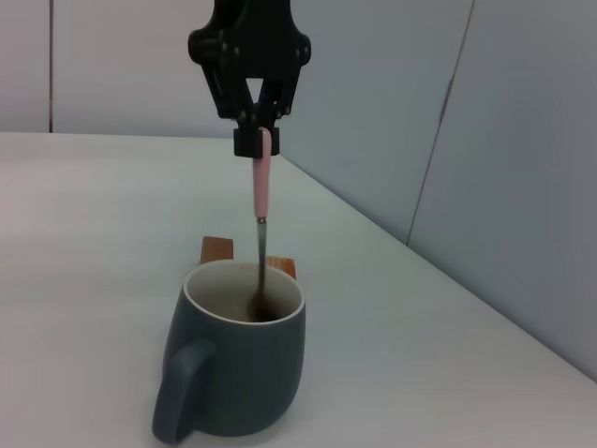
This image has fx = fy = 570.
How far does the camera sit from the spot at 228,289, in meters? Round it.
Estimated at 0.40 m.
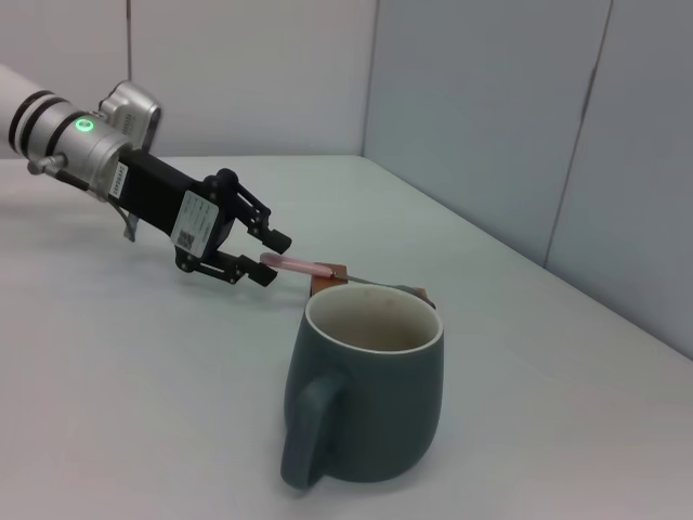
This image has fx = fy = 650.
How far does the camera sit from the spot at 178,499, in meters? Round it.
Estimated at 0.35 m.
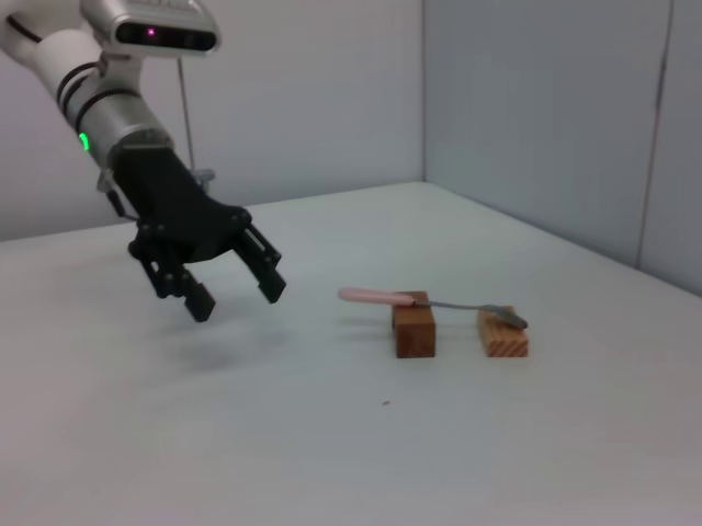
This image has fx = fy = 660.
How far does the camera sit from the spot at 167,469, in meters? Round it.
Estimated at 0.39 m.
